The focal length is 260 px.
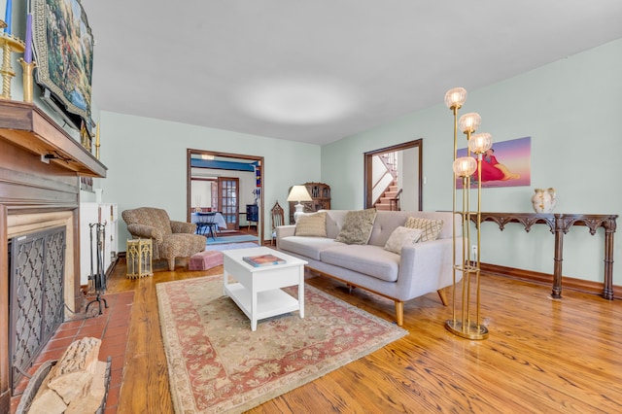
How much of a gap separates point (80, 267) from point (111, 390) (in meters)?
1.48

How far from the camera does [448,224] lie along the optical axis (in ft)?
8.06

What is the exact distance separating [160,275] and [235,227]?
6.24m

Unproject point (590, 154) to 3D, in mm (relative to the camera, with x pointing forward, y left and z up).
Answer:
(2719, -2945, 558)

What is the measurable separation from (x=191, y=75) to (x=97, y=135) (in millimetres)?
1287

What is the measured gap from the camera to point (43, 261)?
1598 mm

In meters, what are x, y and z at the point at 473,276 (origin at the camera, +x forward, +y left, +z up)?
(3.29, -2.08, -0.89)

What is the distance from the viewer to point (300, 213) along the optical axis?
4617 millimetres

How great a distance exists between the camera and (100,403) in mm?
1134

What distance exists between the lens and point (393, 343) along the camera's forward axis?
1.75 metres

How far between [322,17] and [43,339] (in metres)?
3.08

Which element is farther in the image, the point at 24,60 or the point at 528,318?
the point at 528,318

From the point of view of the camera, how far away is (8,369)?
44.9 inches

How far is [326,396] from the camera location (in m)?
1.26

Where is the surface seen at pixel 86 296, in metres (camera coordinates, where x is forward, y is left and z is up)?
(2.58, 2.24, -0.90)

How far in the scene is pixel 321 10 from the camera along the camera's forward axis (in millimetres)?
2076

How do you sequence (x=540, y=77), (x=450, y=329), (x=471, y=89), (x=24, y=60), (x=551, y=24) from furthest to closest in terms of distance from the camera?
(x=471, y=89), (x=540, y=77), (x=551, y=24), (x=450, y=329), (x=24, y=60)

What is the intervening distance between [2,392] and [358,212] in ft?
9.67

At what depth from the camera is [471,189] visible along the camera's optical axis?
11.9ft

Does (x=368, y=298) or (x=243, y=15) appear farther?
(x=368, y=298)

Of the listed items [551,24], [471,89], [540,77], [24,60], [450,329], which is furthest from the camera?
[471,89]

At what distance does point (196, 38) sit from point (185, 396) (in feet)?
9.18

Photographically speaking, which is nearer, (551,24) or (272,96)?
(551,24)
